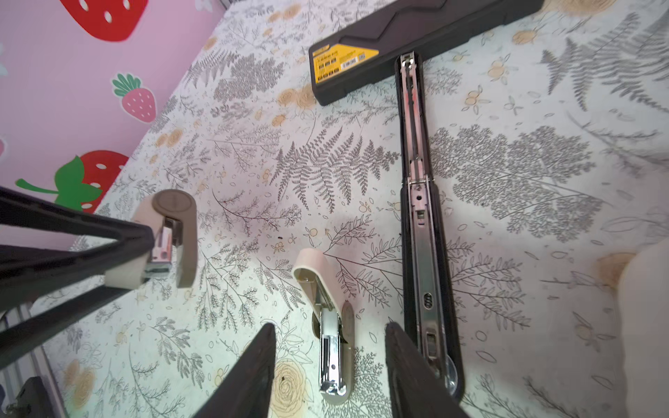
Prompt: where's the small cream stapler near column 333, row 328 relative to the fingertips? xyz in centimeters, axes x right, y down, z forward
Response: 0.3, 3.9, 8.4

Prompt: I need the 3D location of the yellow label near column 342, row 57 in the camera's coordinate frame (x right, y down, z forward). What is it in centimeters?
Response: 1.5, -16.7, 28.7

